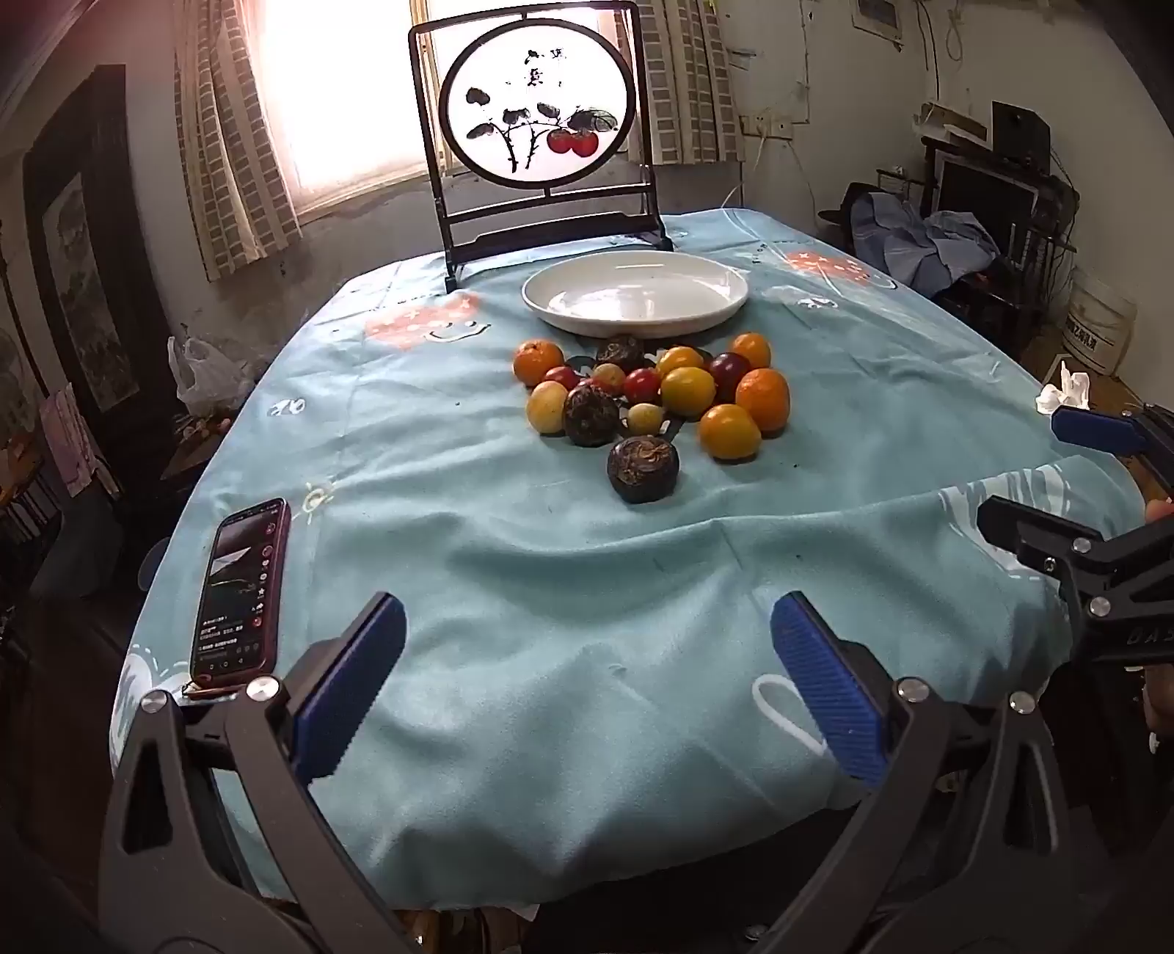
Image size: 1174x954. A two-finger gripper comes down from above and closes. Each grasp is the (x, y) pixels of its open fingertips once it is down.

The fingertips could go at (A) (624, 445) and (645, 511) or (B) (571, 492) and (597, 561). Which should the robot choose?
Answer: A

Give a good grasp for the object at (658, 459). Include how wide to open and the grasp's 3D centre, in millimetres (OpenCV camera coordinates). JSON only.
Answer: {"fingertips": [[592, 476], [695, 471]], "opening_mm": 65, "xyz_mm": [36, 5, 284]}

